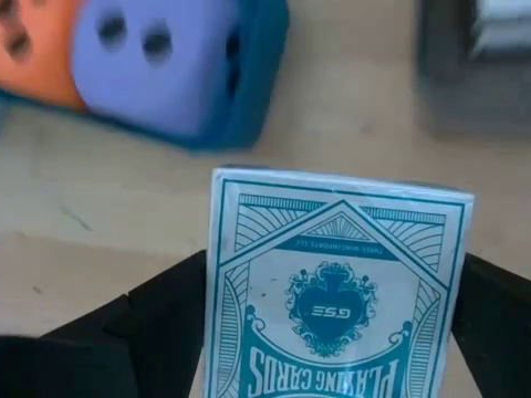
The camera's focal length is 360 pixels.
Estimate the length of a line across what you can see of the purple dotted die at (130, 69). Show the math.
Actual size ≈ 8.3 cm
Edges: (73, 69), (228, 69)
Apparent size = 228 − 73 = 155 px
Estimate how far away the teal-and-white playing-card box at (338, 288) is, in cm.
9.1
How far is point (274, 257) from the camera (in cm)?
9.0
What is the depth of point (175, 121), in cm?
18.2
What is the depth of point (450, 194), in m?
0.088
